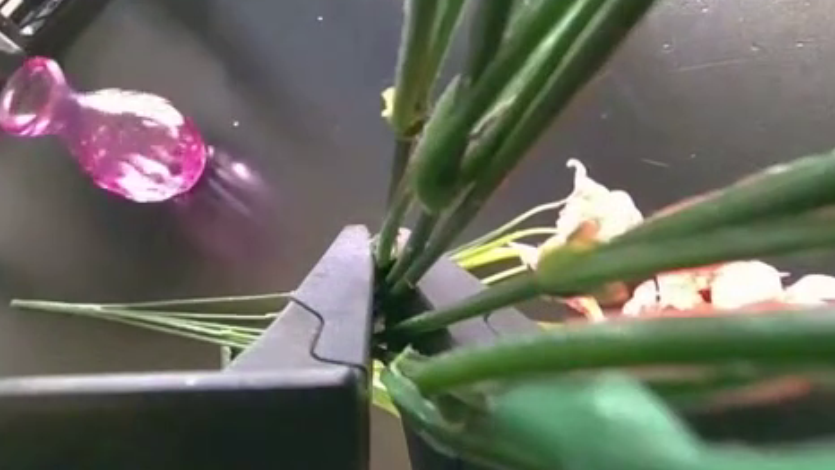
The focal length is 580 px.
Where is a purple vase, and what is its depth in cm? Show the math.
Position in the image: (133, 140)
Edges: (3, 87), (201, 172)
Size in pixels = √((201 − 3)² + (172 − 87)²) = 215 px
Actual size ≈ 11.0 cm
Depth = focal length × actual size ÷ size in pixels = 580 × 11.0 ÷ 215 = 29.7 cm
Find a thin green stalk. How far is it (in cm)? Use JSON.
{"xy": [631, 348], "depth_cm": 5.7}
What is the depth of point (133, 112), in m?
0.309
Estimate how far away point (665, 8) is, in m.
0.261
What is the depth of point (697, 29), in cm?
24.9
